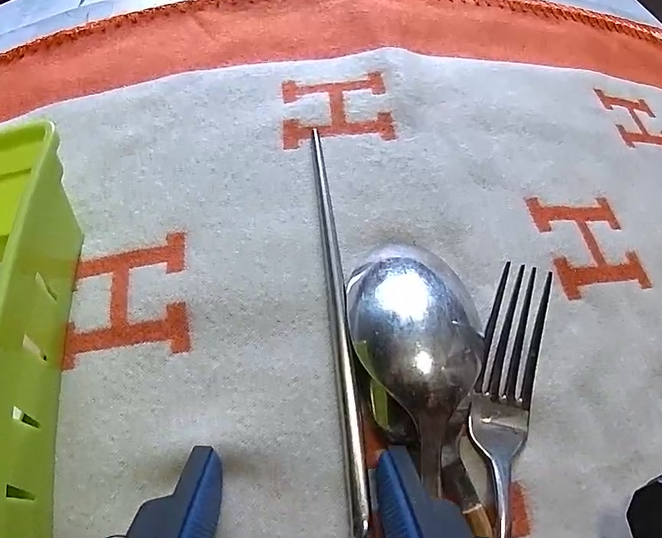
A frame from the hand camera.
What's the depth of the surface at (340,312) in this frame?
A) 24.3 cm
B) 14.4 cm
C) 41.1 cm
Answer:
B)
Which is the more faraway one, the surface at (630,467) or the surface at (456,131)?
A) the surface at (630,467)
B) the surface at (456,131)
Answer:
B)
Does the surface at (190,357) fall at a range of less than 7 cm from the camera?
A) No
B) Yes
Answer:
A)
